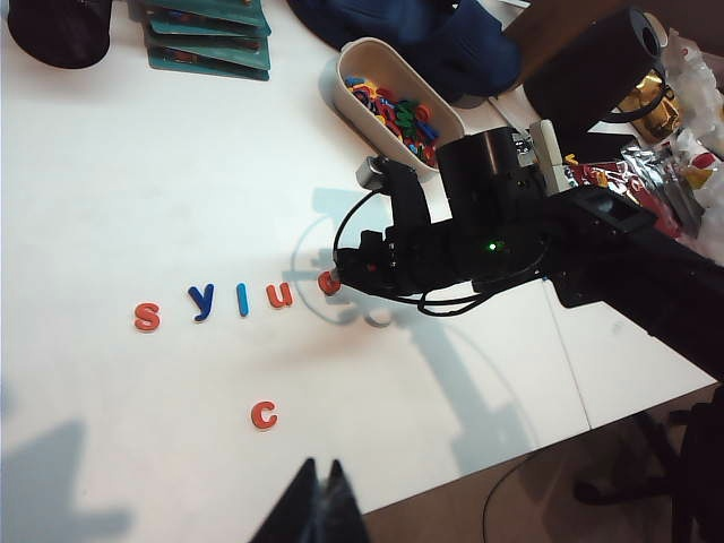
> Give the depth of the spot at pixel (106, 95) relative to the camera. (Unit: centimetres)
Looks like 50.0 cm.
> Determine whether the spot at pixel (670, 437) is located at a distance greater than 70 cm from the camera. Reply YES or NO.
YES
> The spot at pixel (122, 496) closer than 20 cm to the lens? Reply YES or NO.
NO
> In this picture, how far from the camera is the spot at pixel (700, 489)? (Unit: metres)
I'd say 1.313 m.
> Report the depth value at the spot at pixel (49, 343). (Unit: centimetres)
About 41.0 cm from the camera.
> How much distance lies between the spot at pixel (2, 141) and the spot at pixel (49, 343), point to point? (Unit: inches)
They're about 7.2 in apart.
